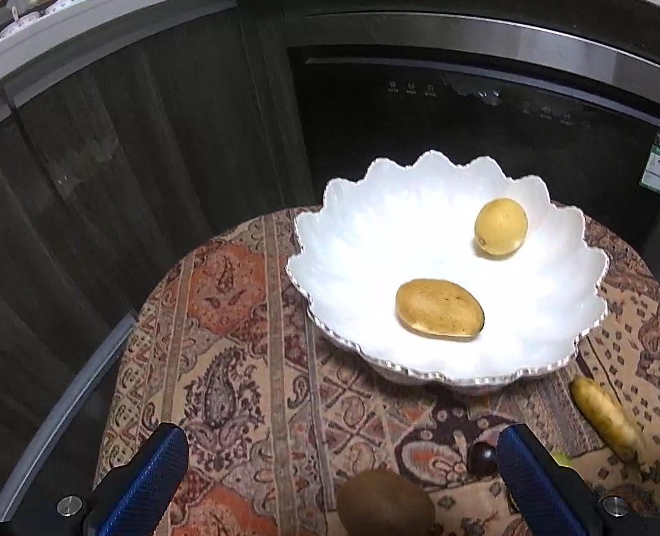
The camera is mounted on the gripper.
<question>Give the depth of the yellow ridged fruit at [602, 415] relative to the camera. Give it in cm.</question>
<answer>21.9</answer>
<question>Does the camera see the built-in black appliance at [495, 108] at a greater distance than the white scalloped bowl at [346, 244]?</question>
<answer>yes</answer>
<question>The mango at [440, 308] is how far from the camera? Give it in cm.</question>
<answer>29.7</answer>
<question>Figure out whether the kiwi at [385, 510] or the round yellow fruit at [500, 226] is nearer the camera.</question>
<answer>kiwi</answer>
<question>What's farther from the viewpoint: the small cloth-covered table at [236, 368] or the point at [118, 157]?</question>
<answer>point at [118, 157]</answer>
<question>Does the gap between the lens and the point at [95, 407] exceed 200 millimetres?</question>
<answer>yes</answer>
